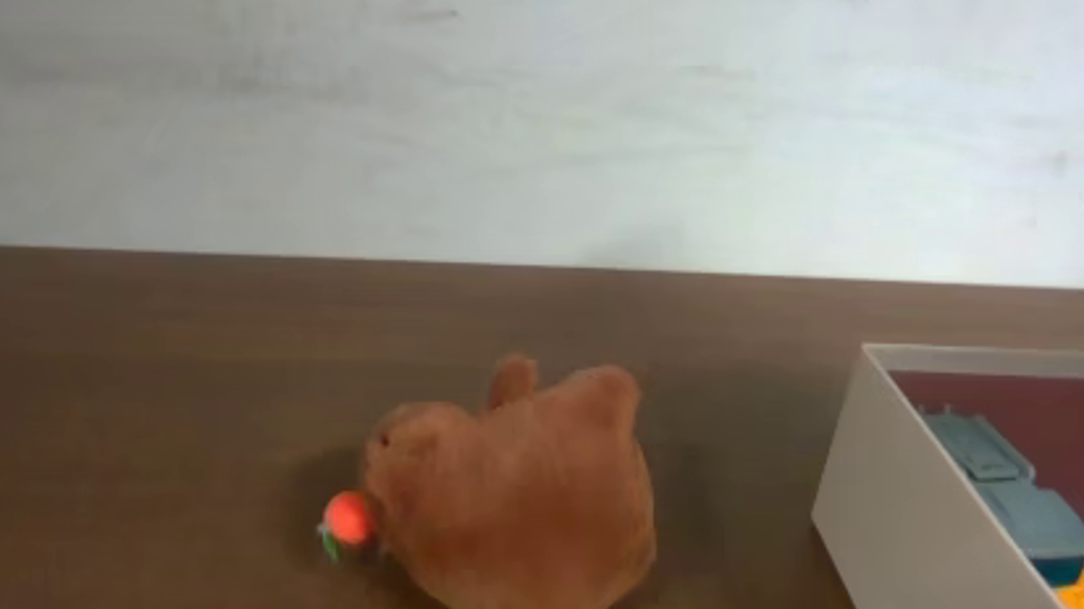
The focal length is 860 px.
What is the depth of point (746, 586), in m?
0.354
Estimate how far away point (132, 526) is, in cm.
36.2
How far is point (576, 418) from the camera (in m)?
0.307
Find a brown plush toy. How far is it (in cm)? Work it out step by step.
Pixel: (513, 505)
Edge pixels: (395, 409), (653, 555)
Size in the image = √((653 - 395)² + (555 - 409)²) = 296 px
Actual size ≈ 11.1 cm
Distance from the camera = focal length × actual size / size in the image = 860 × 11.1 / 296 = 32.2 cm
